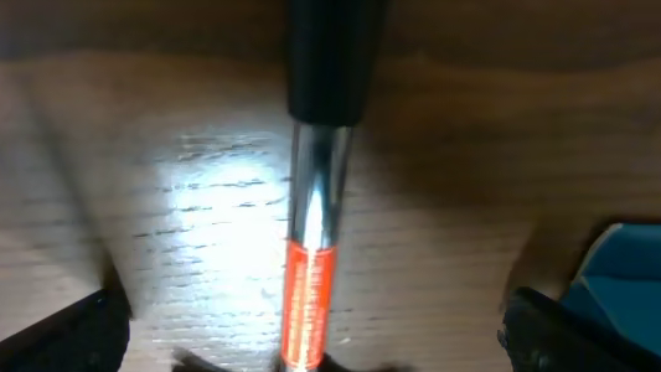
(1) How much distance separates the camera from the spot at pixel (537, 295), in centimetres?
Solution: 9.0 centimetres.
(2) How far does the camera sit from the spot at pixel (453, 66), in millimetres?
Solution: 71 millimetres.
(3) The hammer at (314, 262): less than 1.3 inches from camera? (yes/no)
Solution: No.
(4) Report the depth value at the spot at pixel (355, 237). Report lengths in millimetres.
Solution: 91 millimetres.
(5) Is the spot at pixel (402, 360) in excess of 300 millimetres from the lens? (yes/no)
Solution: No.
